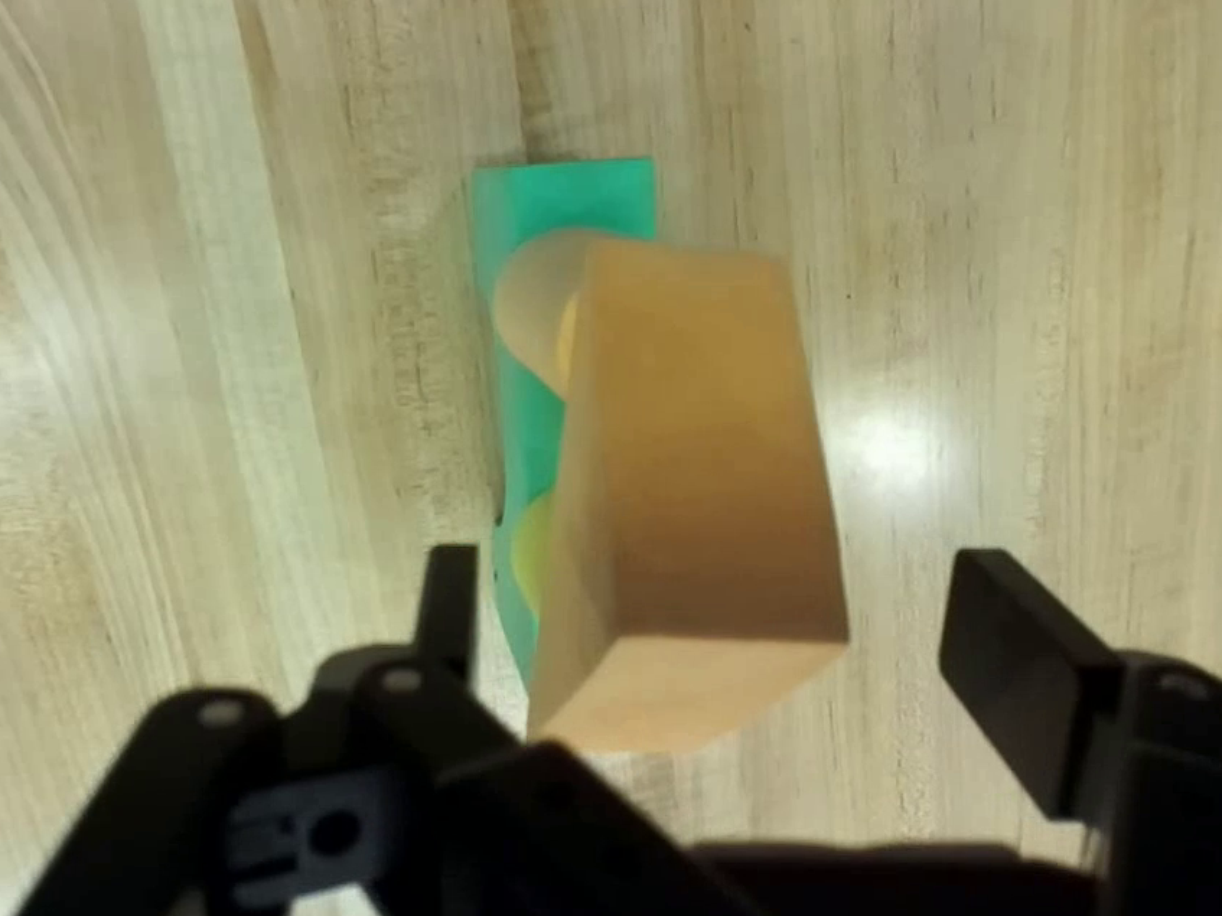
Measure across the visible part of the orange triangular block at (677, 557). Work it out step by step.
Real size ≈ 9.2 cm
Edges: (651, 241), (694, 748)
Size in the image = √((694 - 651)² + (748 - 241)²) = 509 px
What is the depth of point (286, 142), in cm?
31.8
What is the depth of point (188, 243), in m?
0.32
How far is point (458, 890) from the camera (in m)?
0.10
